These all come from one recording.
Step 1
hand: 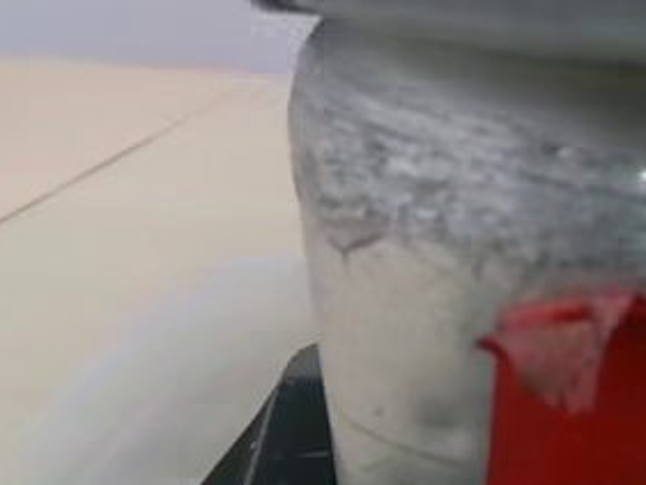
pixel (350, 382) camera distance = 6 cm
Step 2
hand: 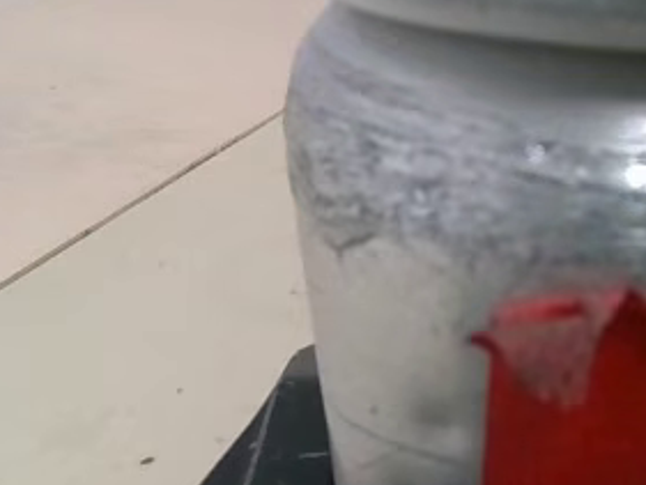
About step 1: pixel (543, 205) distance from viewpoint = 5 cm
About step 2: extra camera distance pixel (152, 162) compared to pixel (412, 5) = 33 cm
